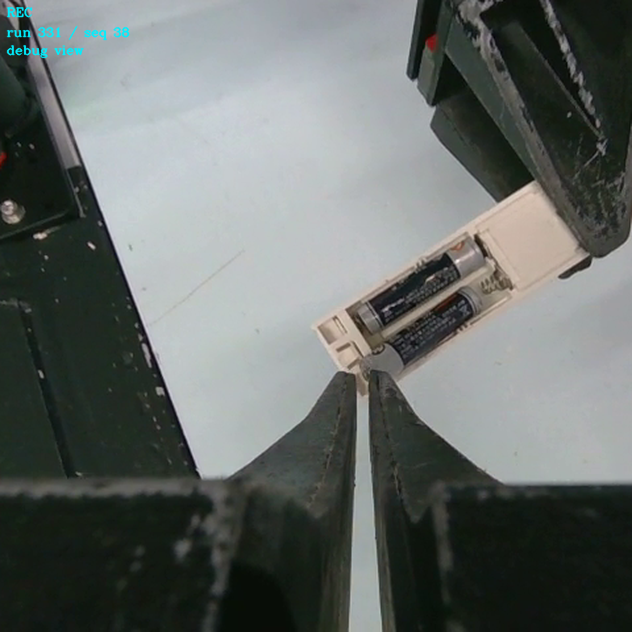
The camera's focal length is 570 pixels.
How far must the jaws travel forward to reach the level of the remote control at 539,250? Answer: 4.3 centimeters.
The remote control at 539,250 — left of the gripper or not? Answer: Nope.
